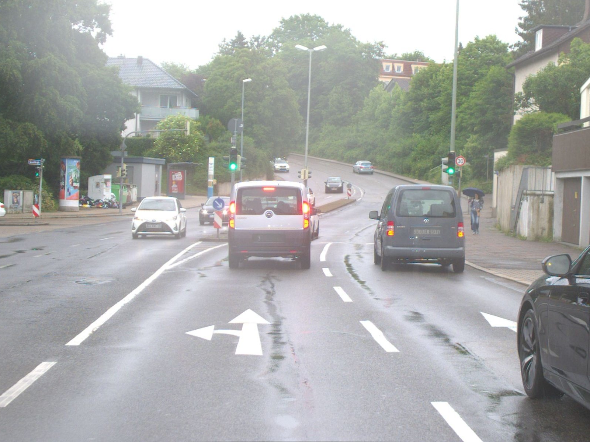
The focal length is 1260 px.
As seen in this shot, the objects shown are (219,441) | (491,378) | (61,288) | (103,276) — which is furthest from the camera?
(103,276)

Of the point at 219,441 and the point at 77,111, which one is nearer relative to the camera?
the point at 219,441

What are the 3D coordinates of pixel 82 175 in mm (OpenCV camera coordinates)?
(-13250, -2814, 78556)

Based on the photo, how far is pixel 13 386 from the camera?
10060 millimetres

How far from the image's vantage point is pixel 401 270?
84.2 feet

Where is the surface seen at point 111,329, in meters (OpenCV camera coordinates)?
(-2.10, 1.23, 14.47)

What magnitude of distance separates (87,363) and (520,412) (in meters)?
4.22

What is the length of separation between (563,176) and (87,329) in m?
34.9

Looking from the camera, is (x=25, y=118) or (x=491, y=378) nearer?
(x=491, y=378)

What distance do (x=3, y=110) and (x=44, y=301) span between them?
61608mm

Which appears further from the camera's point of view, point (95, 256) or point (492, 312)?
point (95, 256)

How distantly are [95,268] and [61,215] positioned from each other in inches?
1923

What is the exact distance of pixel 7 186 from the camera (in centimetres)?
7641

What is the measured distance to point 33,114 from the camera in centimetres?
7641

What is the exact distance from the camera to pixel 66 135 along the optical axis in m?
78.4

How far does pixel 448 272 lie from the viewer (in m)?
26.5

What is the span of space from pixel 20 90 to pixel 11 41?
9.65 feet

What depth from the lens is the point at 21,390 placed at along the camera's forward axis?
389 inches

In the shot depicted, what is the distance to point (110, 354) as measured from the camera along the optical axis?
1218 centimetres

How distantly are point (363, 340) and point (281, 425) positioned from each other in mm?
5145

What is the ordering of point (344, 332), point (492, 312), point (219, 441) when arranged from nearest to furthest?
point (219, 441), point (344, 332), point (492, 312)

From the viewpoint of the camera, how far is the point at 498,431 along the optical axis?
836 cm

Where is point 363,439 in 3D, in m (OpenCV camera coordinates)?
(0.44, 1.41, 8.17)
